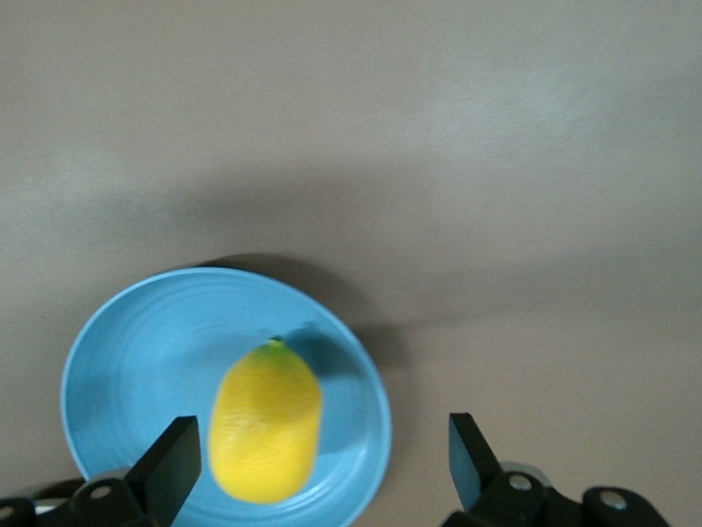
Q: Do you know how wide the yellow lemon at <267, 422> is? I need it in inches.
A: roughly 2.2 in
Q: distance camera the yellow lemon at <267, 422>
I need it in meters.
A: roughly 0.211 m
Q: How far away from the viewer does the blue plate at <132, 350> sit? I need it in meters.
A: roughly 0.260 m
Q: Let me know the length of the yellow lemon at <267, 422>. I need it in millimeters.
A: roughly 86 mm
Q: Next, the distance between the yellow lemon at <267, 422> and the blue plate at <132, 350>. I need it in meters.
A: roughly 0.109 m
